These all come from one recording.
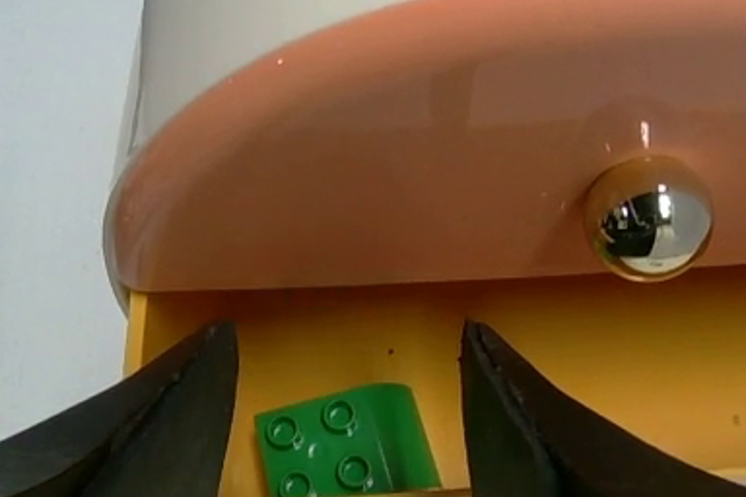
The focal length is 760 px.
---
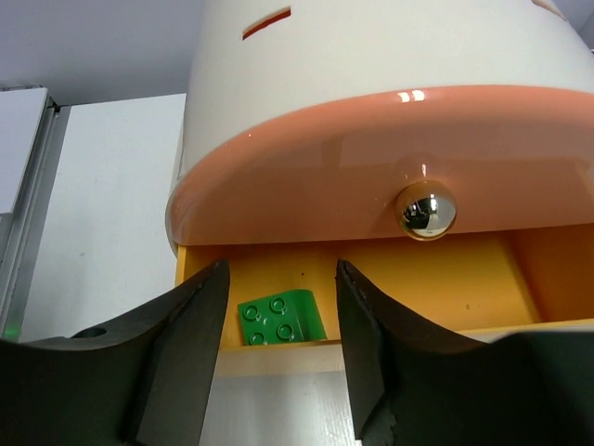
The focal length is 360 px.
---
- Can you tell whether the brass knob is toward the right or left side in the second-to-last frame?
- right
